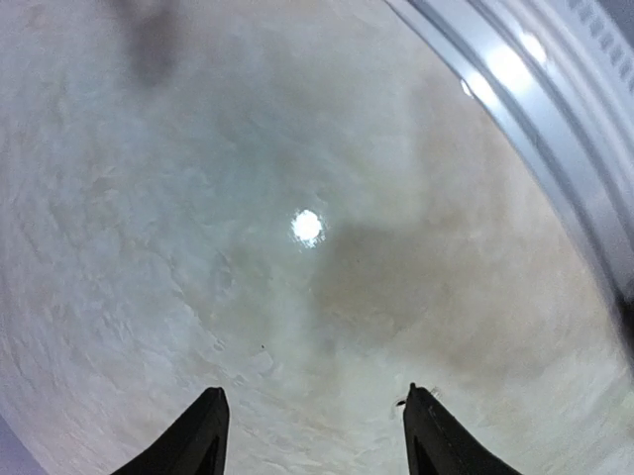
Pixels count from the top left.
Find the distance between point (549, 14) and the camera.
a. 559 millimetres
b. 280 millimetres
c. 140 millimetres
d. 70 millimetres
c
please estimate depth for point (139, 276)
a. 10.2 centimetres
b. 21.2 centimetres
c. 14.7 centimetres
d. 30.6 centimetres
b
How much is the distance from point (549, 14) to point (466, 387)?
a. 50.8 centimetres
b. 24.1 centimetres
b
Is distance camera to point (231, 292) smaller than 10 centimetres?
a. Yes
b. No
b
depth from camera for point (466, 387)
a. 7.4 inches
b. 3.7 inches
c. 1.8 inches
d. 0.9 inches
a
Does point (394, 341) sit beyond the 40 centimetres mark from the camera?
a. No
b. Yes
a
